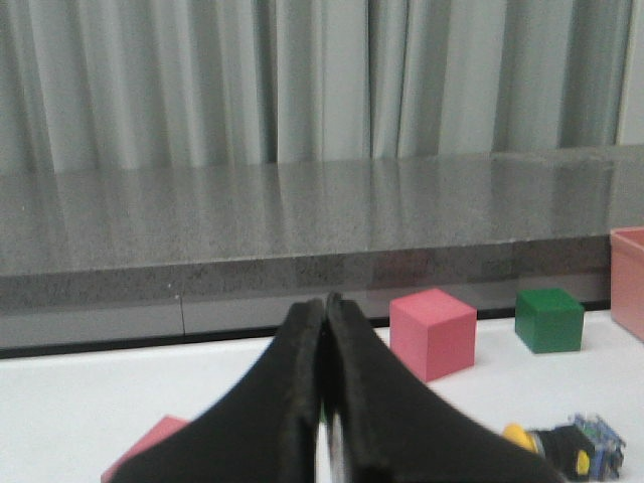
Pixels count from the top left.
distance camera the spot at (313,360)
~3.6 inches
Give me the depth of the spot at (551,70).
~46.2 inches
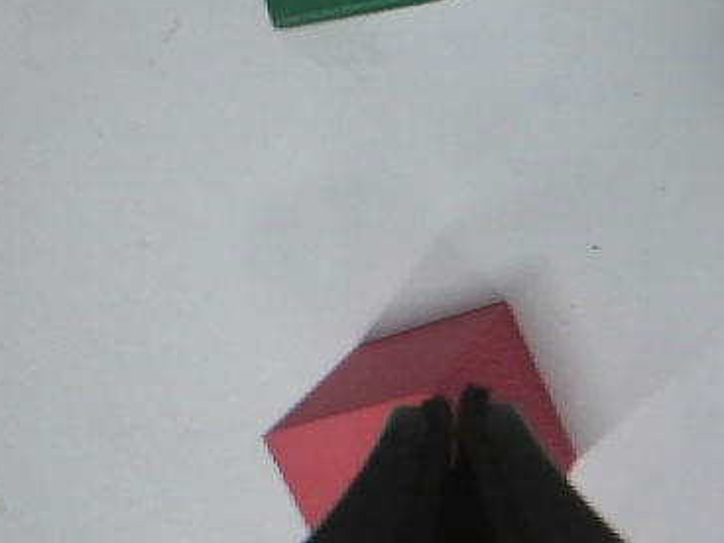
distance camera the spot at (203,18)
~12.3 inches
Give me the depth of the spot at (524,140).
~10.7 inches
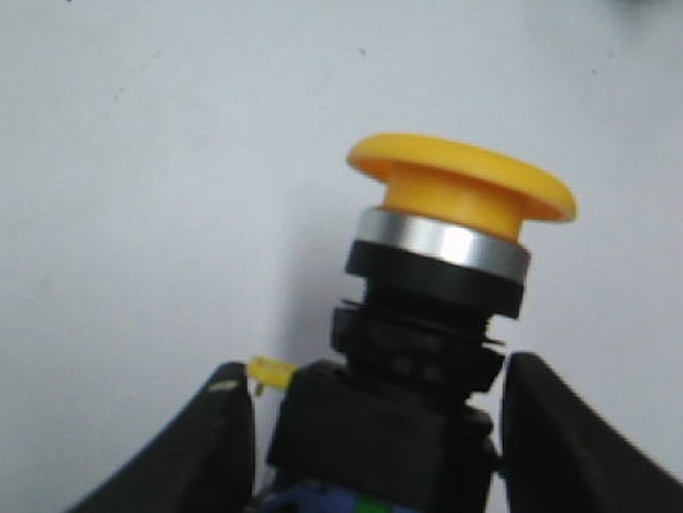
distance camera the spot at (521,143)
~8.2 inches
Give me the depth of the spot at (219,389).
~4.2 inches
